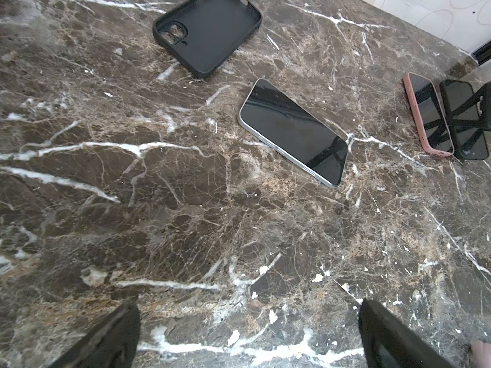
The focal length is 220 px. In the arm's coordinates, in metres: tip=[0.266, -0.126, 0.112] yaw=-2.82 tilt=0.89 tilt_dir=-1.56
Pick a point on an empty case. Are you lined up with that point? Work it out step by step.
Empty case: pixel (210, 29)
Spot straight below the gripper: (203, 299)
Offset right in the image: about -0.014 m (measured parallel to the ground, though from here the point appears right of the landing spot)
Offset up in the image: about 0.285 m
Image right, in the arm's axes = (cos(yaw), sin(yaw)) = (cos(-2.82), sin(-2.82)) = (-0.949, -0.316)
Image up, in the arm's axes = (-sin(yaw), cos(yaw)) = (0.316, -0.949)
Move = offset right * image right + offset up * image up = -0.014 * (-0.949, -0.316) + 0.285 * (0.316, -0.949) = (0.103, -0.266) m
New position = tip + move = (0.266, -0.126) + (0.103, -0.266) = (0.369, -0.392) m
Length of the move = sqrt(0.103^2 + (-0.266)^2) = 0.285 m
Lined up (within 0.02 m)? 0.285 >= 0.02, so no
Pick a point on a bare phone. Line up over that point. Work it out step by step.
Bare phone: pixel (294, 132)
Spot straight below the gripper: (203, 299)
Offset right in the image: about 0.095 m
Offset up in the image: about 0.170 m
Image right, in the arm's axes = (cos(yaw), sin(yaw)) = (cos(-2.82), sin(-2.82)) = (-0.949, -0.316)
Image up, in the arm's axes = (-sin(yaw), cos(yaw)) = (0.316, -0.949)
Move = offset right * image right + offset up * image up = 0.095 * (-0.949, -0.316) + 0.170 * (0.316, -0.949) = (-0.036, -0.191) m
New position = tip + move = (0.266, -0.126) + (-0.036, -0.191) = (0.230, -0.317) m
Length of the move = sqrt((-0.036)^2 + (-0.191)^2) = 0.194 m
Lined up before the move (within 0.02 m)? 0.194 >= 0.02, so no
